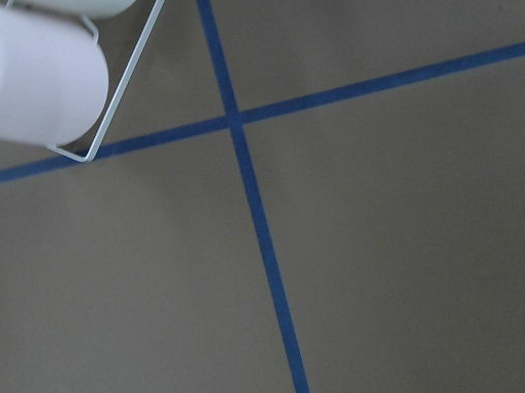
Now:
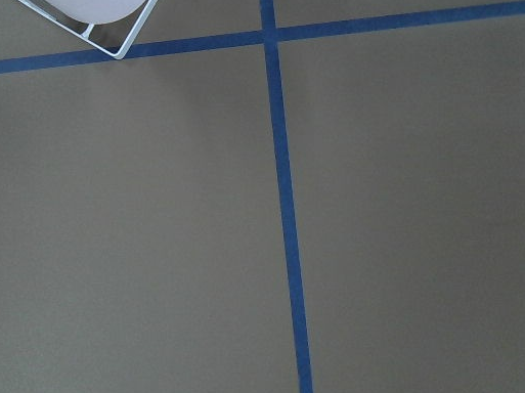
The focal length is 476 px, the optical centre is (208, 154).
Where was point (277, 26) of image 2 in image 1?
[240, 109]
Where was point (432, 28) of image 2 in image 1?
[392, 91]
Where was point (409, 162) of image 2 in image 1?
[391, 227]
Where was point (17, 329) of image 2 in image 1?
out of view
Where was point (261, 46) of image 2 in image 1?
[227, 131]
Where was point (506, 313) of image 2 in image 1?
[517, 372]
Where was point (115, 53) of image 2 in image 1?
[84, 157]
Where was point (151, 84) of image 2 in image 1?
[124, 182]
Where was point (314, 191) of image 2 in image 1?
[300, 269]
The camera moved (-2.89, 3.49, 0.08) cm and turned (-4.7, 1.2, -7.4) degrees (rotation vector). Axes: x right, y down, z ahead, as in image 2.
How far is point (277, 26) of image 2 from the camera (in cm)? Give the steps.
Same point in image 1: (240, 109)
Lens distortion: small
With the camera's turn undone = (240, 109) rotated by (4.7, -1.2, 7.4) degrees = (238, 73)
Shift in y = 73 − 26 = 47 px
Pixels from centre = 73 − 154 = -81 px
Depth = (focal length × move down − pixels from centre × move ahead) / shift = (476 × 3.49 − (-81) × 0.08) / 47 = (1661.24 − (-6.48)) / 47 = 1667.72 / 47 = 35.5 cm
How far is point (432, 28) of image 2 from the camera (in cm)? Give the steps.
Same point in image 1: (392, 91)
Lens distortion: small
With the camera's turn undone = (392, 91) rotated by (4.7, -1.2, 7.4) degrees = (392, 75)
Shift in y = 75 − 28 = 47 px
Pixels from centre = 75 − 154 = -79 px
Depth = (focal length × move down − pixels from centre × move ahead) / shift = (476 × 3.49 − (-79) × 0.08) / 47 = (1661.24 − (-6.32)) / 47 = 1667.56 / 47 = 35.5 cm
